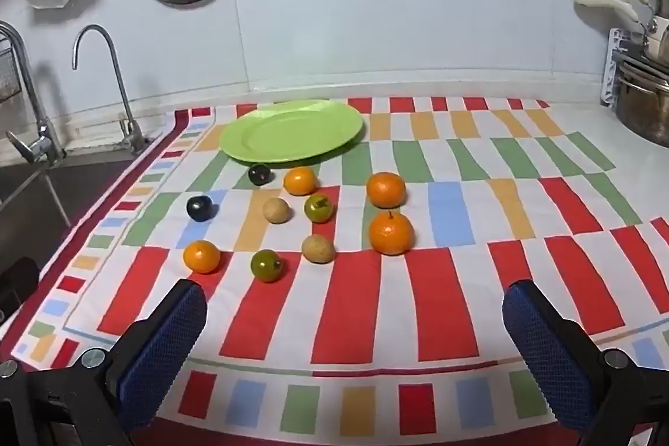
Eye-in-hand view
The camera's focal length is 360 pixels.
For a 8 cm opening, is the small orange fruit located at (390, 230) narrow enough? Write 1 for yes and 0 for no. 1
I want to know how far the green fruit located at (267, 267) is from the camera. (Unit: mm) 289 mm or so.
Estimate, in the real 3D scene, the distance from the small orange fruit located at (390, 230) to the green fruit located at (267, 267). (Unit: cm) Best guess: 11.0 cm.
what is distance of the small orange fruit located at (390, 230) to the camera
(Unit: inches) Its depth is about 12.1 in.
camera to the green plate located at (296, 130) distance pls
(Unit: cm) I'd say 55.6 cm.
